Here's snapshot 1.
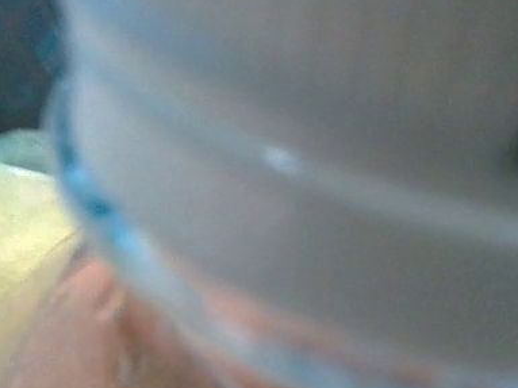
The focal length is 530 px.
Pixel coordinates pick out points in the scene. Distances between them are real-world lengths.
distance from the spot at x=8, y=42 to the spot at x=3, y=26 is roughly 1.0 centimeters
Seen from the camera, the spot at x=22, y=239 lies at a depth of 18.3 centimeters.
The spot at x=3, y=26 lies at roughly 32.5 centimeters from the camera.
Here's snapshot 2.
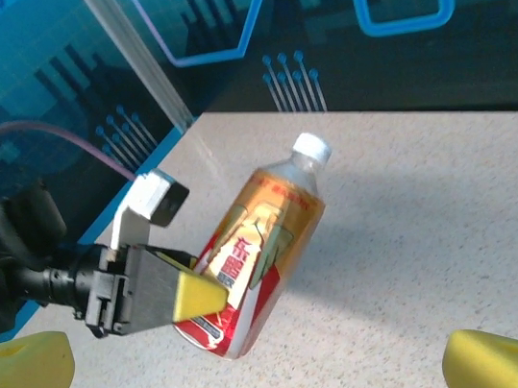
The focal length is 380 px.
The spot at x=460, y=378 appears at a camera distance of 8.6 centimeters.
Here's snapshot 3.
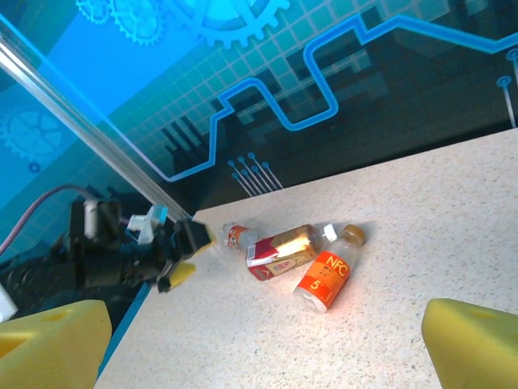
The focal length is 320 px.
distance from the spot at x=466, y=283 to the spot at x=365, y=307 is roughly 14.0 centimeters
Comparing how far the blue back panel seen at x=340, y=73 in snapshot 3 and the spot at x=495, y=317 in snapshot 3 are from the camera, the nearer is the spot at x=495, y=317 in snapshot 3.
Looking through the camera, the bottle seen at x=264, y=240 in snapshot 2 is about 27.4 centimeters away.
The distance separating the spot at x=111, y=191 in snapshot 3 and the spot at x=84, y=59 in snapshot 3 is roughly 37.1 centimeters.
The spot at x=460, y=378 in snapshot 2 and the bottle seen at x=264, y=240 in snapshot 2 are 19.3 centimeters apart.
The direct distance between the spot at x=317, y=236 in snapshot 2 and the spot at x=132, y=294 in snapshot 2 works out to 34.1 centimeters.
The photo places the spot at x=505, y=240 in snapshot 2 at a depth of 43.8 centimeters.
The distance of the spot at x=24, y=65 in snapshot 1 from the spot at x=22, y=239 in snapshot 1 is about 17.9 centimeters.
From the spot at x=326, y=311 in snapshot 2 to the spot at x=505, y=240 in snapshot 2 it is 22.6 centimeters.
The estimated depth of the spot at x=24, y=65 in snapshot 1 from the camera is 32.3 centimeters.
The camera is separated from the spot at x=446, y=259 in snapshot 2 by 45.3 centimeters.
